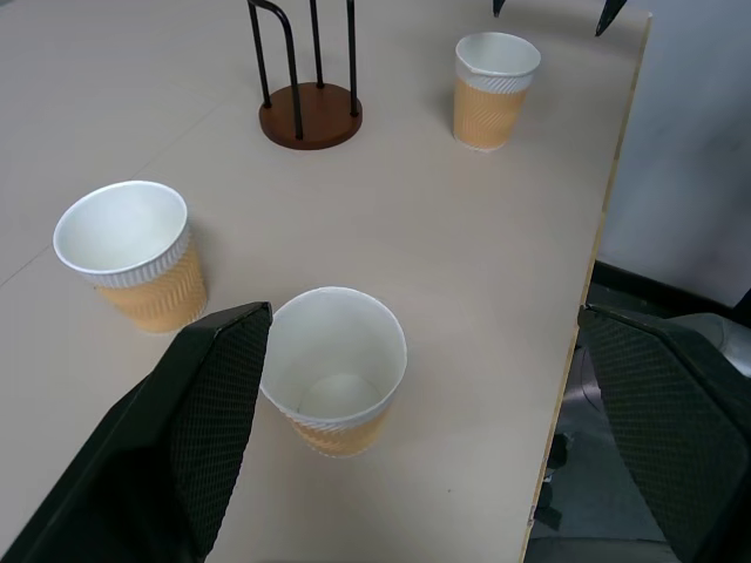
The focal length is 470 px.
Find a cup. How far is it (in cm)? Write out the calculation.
Position in the image: (123, 235)
Edge pixels: (84, 197), (205, 300)
Apparent size = sqrt((205 - 84)**2 + (300 - 197)**2) = 159 px
True size ~ 9.9 cm
Depth = focal length * true size / apparent size = 470 * 9.9 / 159 = 29.3 cm
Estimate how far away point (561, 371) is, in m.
0.315
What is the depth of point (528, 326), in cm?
33.4
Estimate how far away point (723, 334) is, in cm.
40.8
